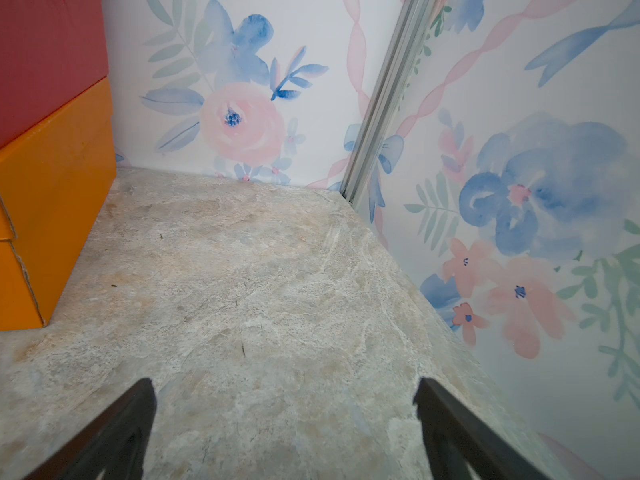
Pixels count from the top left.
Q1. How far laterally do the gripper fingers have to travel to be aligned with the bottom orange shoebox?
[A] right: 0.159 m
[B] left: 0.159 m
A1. [B]

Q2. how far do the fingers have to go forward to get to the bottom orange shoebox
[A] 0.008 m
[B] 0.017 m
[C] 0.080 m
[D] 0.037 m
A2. [C]

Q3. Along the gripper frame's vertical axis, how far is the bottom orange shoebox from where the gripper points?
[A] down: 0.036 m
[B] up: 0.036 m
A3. [B]

